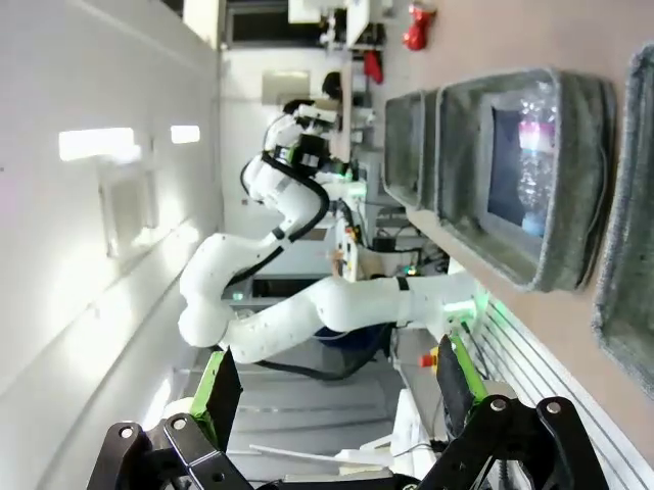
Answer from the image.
Between the point at 84,141 and the point at 54,321, what's the distance?
A: 6.1ft
B: 3.8ft
B: 3.8ft
Between the point at 574,184 and the point at 24,203, what's the distance?
A: 7.1ft
B: 11.3ft
C: 4.4ft
A: 7.1ft
Between the point at 113,32 and the point at 567,455, what's the distance?
A: 21.5ft
B: 14.9ft
C: 10.3ft
C: 10.3ft
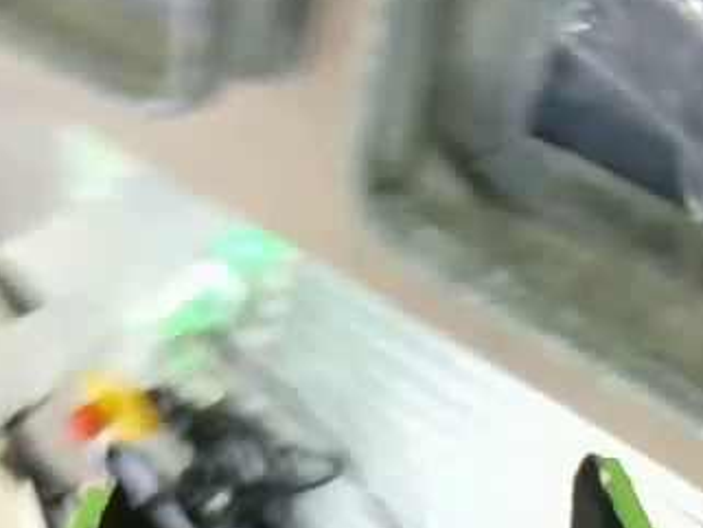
Between the point at 58,110 and the point at 117,362, what's the distance?
A: 1.7ft
B: 0.8ft
B: 0.8ft
Between the point at 491,211 and the point at 125,187, what's the distance?
A: 0.9ft
B: 1.3ft
B: 1.3ft
Between the point at 237,209 and the point at 439,239, what's the distance?
A: 3.5ft
B: 1.9ft
C: 0.6ft
D: 1.0ft
C: 0.6ft
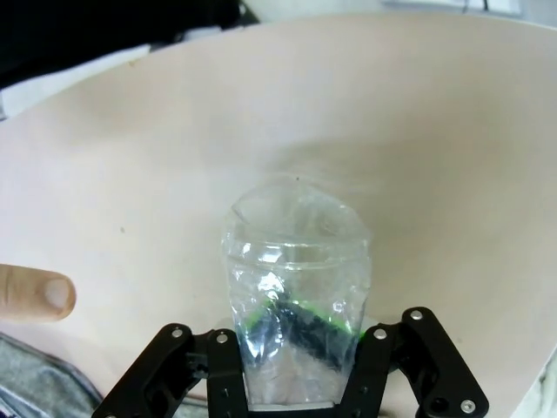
Between the point at 298,67 and the point at 516,89, what's the distance?
A: 0.3ft
B: 0.1ft
C: 0.2ft
A: 0.3ft
Between the point at 86,162 and the point at 498,44, what's the distance?
A: 1.2ft
B: 0.7ft
B: 0.7ft
Between the point at 319,34 and the point at 339,266, what's the distance?
A: 0.3ft
B: 0.6ft
C: 0.2ft
D: 0.4ft
A: 0.3ft
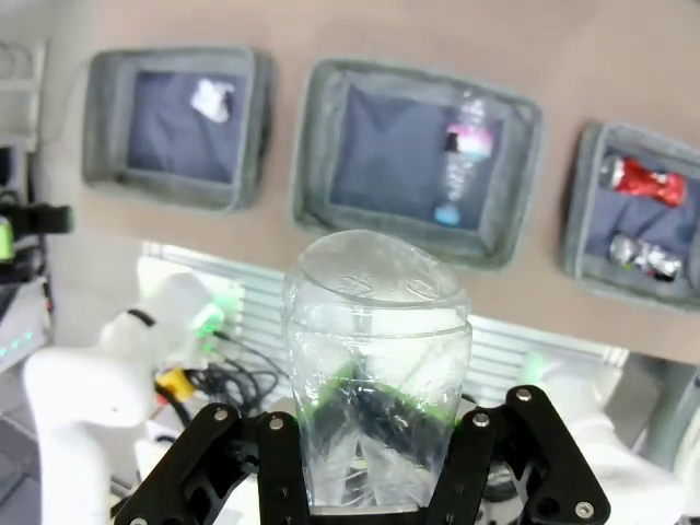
Between the point at 283,195 and the point at 118,313, what's the distance?
A: 3.6ft
B: 5.6ft
B: 5.6ft
Between the point at 388,37 and the point at 88,240, what's the distance?
A: 6.1ft
B: 12.7ft
C: 3.0ft
D: 26.2ft
A: 6.1ft
Between the point at 638,57 and the point at 393,329, what's the distance?
A: 4.0ft
B: 1.9ft
B: 1.9ft
